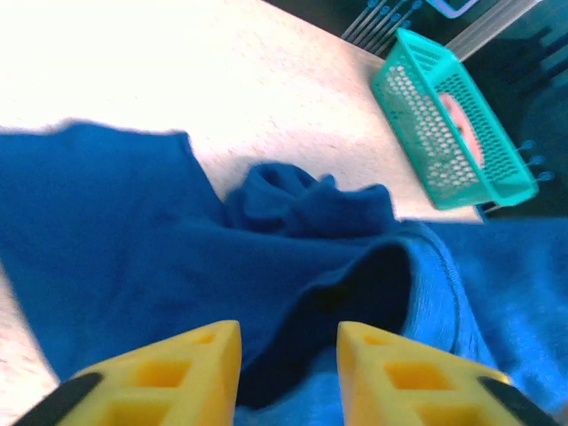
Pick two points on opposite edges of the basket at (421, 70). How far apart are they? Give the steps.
Actual size ≈ 30.6 cm
Opposite edges: (394, 47), (490, 200)
Size in pixels = √((490 − 394)² + (200 − 47)²) = 181 px
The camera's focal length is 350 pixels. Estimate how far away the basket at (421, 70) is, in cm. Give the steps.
Distance = focal length × actual size ÷ size in pixels = 350 × 30.6 ÷ 181 = 59.2 cm
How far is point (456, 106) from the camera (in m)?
0.686
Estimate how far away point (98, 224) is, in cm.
25.9
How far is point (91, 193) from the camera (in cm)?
26.5
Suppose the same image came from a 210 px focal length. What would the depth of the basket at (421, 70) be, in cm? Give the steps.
Distance = focal length × actual size ÷ size in pixels = 210 × 30.6 ÷ 181 = 35.5 cm
